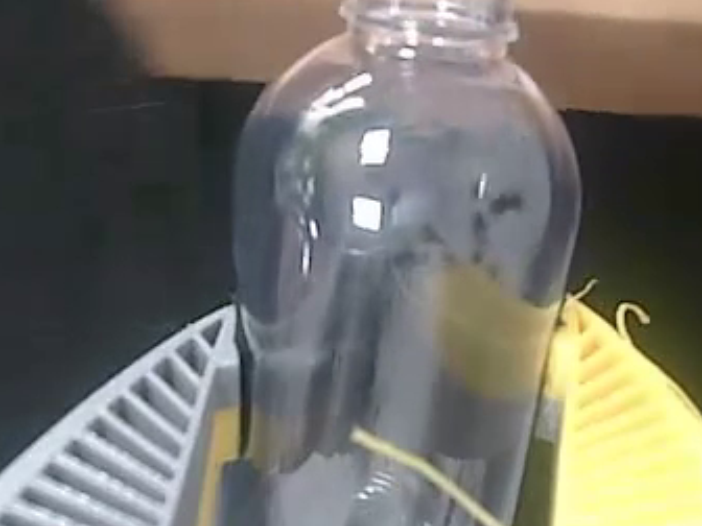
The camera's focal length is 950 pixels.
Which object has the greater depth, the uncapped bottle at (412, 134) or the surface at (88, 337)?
the surface at (88, 337)

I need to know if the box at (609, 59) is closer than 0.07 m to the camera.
no

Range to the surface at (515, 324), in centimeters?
11.2 cm

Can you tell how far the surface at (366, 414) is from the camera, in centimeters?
11.2 cm

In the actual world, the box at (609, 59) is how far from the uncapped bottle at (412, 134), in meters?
0.076 m

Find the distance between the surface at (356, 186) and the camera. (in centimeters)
10.5 cm

